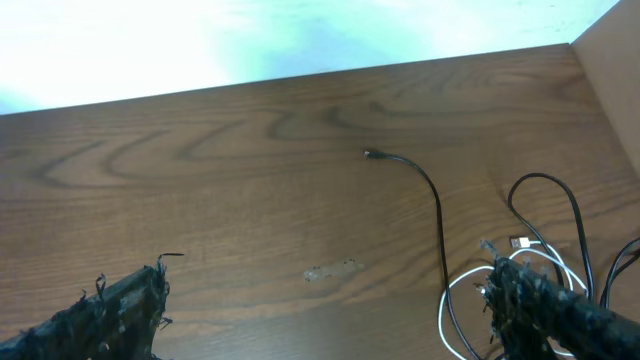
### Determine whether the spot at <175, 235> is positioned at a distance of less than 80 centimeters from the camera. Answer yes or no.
yes

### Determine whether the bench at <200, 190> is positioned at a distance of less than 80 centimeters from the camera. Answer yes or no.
yes

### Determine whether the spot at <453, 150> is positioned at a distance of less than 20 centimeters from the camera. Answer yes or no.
no

